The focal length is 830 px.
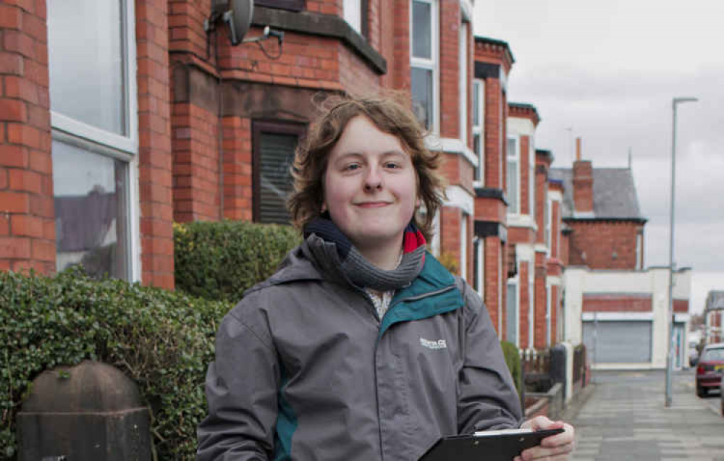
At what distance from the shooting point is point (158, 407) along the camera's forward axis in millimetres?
3586

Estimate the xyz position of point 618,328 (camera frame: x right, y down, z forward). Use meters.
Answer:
(14.32, 5.45, 46.16)

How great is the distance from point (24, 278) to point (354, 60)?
6.26 meters

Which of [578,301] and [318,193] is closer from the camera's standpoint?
[318,193]

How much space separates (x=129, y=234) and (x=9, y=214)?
1686 millimetres

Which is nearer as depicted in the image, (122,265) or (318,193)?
(318,193)

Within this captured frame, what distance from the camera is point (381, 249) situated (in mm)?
2283

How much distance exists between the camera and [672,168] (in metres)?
25.0

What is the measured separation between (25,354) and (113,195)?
2500 mm

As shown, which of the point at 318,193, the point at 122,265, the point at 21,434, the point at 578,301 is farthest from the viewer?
the point at 578,301

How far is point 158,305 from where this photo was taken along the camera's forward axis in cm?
375

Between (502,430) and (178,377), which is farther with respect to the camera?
(178,377)

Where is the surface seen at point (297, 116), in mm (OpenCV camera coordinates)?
(-666, -1188, 8594)

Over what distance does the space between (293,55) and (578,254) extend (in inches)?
1703

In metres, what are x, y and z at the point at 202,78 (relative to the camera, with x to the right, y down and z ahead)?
(-1.52, -1.45, 7.88)

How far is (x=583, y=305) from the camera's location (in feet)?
152

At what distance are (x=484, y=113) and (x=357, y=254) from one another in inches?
727

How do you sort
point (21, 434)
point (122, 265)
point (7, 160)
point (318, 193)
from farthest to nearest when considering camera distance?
point (122, 265), point (7, 160), point (21, 434), point (318, 193)

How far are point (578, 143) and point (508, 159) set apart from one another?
2470cm

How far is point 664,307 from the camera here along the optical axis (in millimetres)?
45719

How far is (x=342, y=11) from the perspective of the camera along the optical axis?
8.88 metres

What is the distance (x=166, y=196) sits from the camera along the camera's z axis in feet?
19.6

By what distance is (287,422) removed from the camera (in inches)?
79.5
